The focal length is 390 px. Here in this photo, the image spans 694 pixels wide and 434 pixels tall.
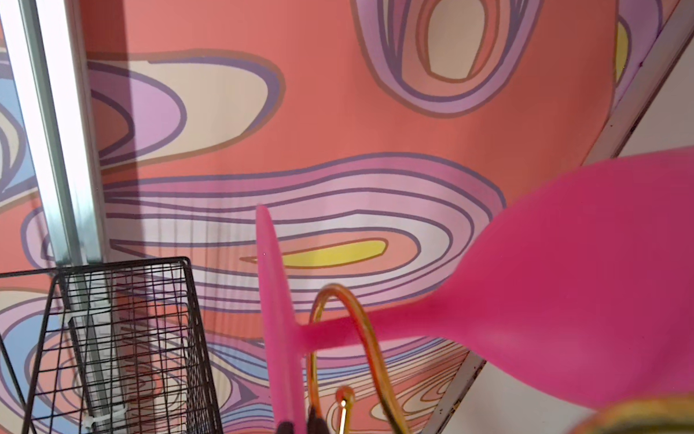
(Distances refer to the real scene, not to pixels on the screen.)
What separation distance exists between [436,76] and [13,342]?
0.426 metres

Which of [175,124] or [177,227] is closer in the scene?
[175,124]

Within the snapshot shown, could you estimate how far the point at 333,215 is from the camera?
1.199ft

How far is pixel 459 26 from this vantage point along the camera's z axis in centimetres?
30.4

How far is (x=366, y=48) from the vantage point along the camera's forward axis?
0.941 ft

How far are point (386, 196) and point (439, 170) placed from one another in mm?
54

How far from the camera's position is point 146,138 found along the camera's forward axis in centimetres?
26.1

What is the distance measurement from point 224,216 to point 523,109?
0.917 ft

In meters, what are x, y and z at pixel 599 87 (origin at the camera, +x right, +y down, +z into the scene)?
(0.224, -0.110, 0.386)

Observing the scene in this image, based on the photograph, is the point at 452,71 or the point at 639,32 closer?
the point at 452,71

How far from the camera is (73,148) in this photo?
202 mm

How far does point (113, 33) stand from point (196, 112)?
0.067 meters

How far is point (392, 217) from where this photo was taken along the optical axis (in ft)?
1.288

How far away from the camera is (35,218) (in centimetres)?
26.2

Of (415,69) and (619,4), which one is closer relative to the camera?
(415,69)

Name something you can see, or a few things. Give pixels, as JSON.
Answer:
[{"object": "pink wine glass", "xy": [664, 280]}]

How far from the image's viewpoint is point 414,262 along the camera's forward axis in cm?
44.1

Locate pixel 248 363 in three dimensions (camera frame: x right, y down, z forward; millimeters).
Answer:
(-119, 162, 446)
